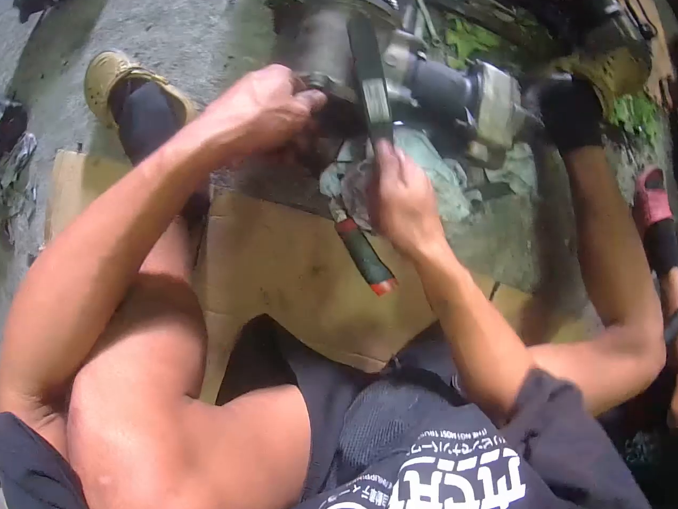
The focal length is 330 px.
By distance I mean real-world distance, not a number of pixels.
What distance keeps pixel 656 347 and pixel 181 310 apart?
0.608 m

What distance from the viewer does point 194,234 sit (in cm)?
47.7

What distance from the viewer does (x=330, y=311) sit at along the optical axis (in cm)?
50.1

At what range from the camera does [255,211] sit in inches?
18.92

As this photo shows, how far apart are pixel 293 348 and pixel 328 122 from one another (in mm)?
340

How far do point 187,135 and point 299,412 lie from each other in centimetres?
26.8

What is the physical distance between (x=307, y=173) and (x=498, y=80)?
0.301 meters

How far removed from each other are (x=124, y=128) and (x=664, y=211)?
1010 millimetres

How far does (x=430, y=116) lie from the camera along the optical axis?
0.450 meters

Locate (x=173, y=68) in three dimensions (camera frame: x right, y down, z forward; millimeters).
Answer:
(-285, -325, 446)

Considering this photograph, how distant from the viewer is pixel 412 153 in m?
0.421

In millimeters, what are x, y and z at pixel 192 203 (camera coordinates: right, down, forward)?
(-225, -81, 467)

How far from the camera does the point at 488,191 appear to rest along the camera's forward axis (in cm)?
50.5

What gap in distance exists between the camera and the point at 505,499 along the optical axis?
0.573ft

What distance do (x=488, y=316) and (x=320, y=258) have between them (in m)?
0.270

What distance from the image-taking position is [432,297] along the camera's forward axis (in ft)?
1.050

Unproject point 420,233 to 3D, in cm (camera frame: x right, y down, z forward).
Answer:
(7.8, -2.1, 30.9)

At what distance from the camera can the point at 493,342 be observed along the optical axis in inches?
11.43
